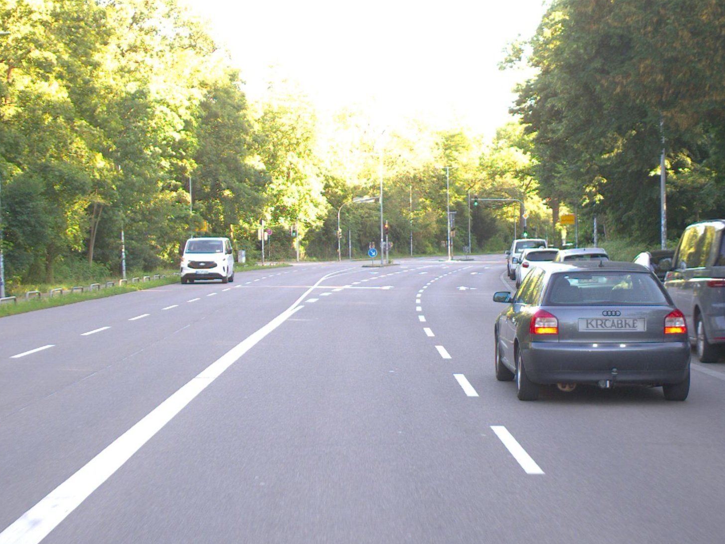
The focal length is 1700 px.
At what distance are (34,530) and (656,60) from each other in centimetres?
2824

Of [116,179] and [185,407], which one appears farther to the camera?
[116,179]

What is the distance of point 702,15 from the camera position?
34.2 meters

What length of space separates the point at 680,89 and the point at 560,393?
21.5 metres

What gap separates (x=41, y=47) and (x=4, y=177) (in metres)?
6.94

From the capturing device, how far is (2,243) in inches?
2064

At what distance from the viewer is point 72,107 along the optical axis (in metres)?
59.0

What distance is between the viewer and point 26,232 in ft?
186

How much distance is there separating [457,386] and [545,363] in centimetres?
328

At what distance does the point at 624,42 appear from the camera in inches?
1585

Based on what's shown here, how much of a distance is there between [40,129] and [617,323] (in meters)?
46.5

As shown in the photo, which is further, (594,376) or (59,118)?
(59,118)

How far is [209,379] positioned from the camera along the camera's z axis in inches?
779

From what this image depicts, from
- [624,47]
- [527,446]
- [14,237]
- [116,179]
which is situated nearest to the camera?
[527,446]

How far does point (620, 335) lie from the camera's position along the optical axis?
15729 millimetres

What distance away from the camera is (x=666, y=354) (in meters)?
15.9

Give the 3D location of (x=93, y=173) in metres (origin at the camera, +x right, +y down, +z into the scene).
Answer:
(-9.33, -3.41, 59.13)

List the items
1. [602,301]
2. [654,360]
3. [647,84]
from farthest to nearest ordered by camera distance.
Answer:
[647,84] → [602,301] → [654,360]

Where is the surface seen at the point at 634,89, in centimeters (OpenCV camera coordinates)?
(593, -394, 3711)

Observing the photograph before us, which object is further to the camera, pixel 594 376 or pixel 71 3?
pixel 71 3

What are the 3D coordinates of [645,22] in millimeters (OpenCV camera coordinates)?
(5740, -5030, 34524)

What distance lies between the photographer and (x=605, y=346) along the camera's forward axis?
51.6 ft

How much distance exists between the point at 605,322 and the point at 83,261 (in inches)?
2519
